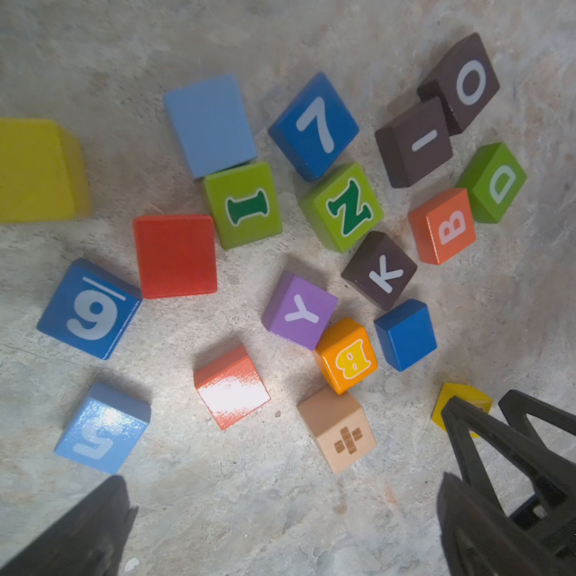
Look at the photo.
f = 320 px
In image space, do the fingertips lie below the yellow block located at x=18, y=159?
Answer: Yes.
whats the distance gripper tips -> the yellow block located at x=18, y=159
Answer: Estimated at 0.124m.
